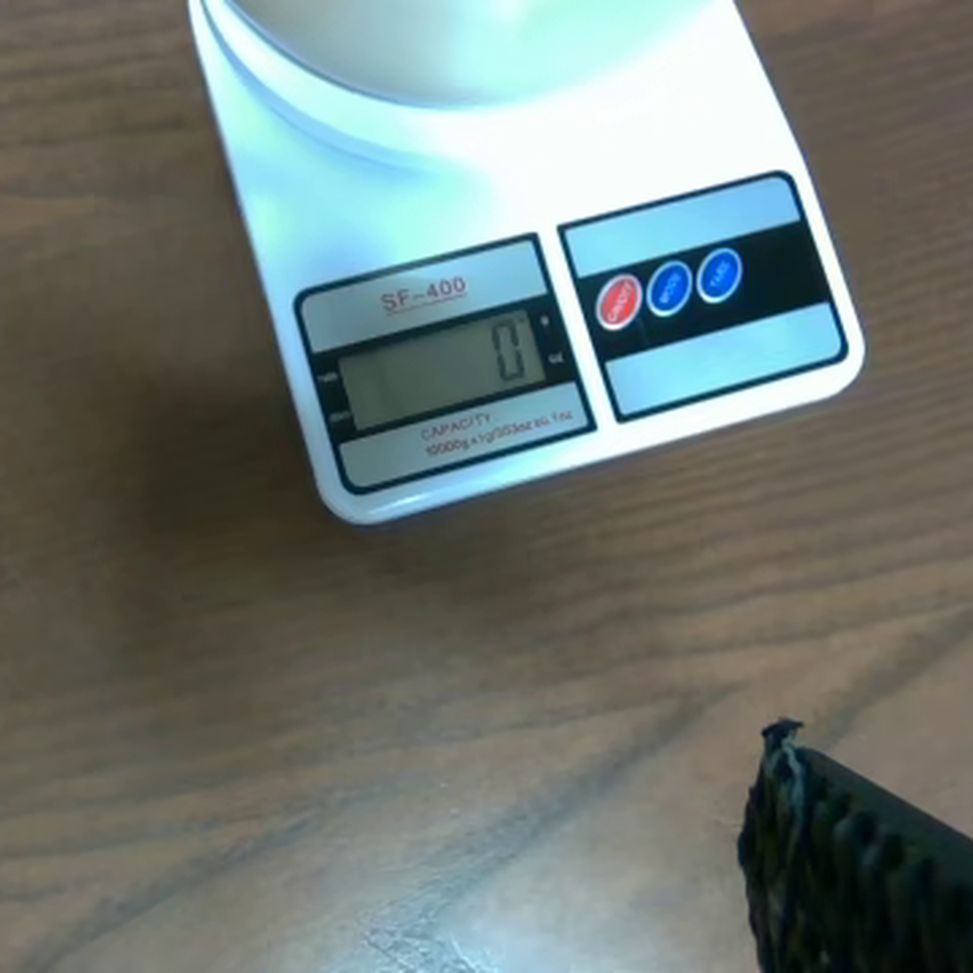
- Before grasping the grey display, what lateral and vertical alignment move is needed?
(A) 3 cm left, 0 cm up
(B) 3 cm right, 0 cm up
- B
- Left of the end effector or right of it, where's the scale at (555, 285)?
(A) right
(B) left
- A
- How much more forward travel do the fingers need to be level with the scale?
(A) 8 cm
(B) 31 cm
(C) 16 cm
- C
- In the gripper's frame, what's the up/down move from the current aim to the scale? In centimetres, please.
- 2 cm up
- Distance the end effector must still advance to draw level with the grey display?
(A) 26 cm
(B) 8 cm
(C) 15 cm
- C
